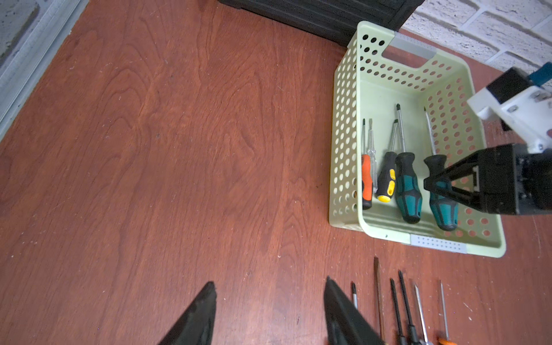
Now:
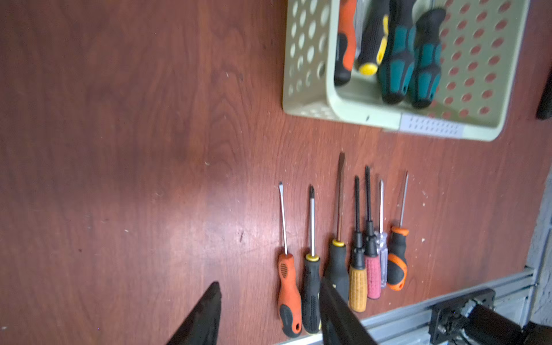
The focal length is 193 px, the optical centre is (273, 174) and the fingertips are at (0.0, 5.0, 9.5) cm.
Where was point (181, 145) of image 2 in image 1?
[265, 242]
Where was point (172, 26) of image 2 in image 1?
[269, 178]
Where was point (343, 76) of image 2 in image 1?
[367, 204]
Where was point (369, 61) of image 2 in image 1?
[382, 194]
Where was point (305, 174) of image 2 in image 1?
[347, 272]
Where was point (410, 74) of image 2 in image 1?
[423, 204]
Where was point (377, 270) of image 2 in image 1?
out of view
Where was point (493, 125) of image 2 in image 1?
[498, 245]
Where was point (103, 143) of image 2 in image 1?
[225, 238]
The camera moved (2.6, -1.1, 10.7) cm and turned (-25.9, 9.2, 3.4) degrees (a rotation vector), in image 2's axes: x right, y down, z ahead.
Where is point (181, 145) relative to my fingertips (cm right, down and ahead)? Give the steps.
Match in image 1: (265, 242)
Lens distortion: small
Corrected for the turn = (265, 242) rotated by (25.9, -9.2, -3.4) degrees = (236, 154)
Parallax in x = 236 - 181 = 55 px
Pixels from centre = 236 - 273 = -37 px
Depth = (focal length * move right - pixels from centre * move ahead) / parallax = (193 * 2.6 - (-37) * 10.7) / 55 = (501.8 - (-395.9)) / 55 = 897.7 / 55 = 16.3 cm
Right of the camera = (x - centre x) * depth / focal length = (181 - 273) * 16.3 / 193 = -7.8 cm
Down from the camera = (y - centre y) * depth / focal length = (145 - 174) * 16.3 / 193 = -2.4 cm
Offset = (right, down, depth) - fingertips = (-7.8, -2.4, 16.3) - (0.0, 5.0, 9.5) = (-7.8, -7.4, 6.8) cm
Between the fingers? no
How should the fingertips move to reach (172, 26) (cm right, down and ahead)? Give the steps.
Match in image 1: (269, 178)
Lens distortion: small
Corrected for the turn = (269, 178) rotated by (25.9, -9.2, -3.4) degrees = (232, 86)
Parallax in x = 232 - 172 = 60 px
Pixels from centre = 232 - 273 = -41 px
Depth = (focal length * move right - pixels from centre * move ahead) / parallax = (193 * 2.6 - (-41) * 10.7) / 60 = (501.8 - (-438.7)) / 60 = 940.5 / 60 = 15.7 cm
Right of the camera ≈ -8.2 cm
Down from the camera ≈ -11.3 cm
Offset = (right, down, depth) - fingertips = (-8.2, -11.3, 15.7) - (0.0, 5.0, 9.5) = (-8.2, -16.3, 6.2) cm
Between the fingers? no
